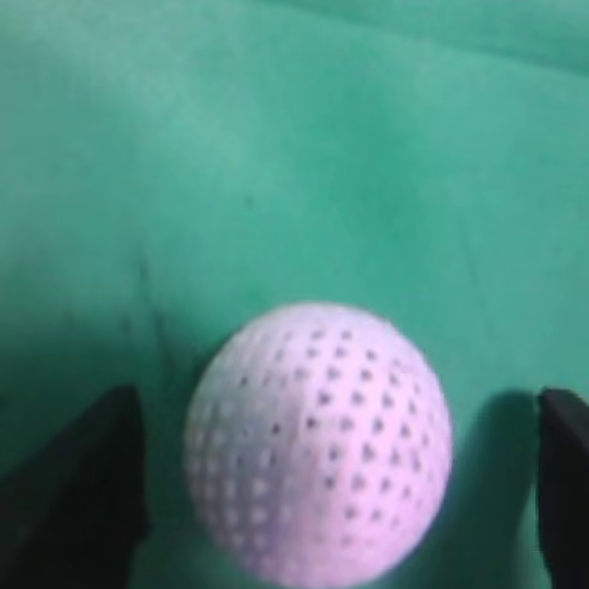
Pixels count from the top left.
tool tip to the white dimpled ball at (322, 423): 2 centimeters
